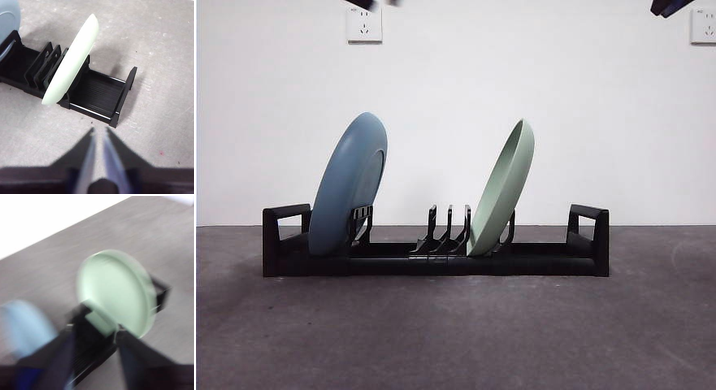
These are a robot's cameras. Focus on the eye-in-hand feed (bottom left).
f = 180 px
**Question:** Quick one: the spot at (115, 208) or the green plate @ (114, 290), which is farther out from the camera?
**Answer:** spot at (115, 208)

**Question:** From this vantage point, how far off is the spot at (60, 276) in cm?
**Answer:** 59.2

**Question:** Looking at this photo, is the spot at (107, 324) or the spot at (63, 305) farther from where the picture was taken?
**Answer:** spot at (63, 305)

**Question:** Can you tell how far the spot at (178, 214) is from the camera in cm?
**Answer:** 78.5

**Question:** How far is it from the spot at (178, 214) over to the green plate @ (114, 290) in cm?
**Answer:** 58.4

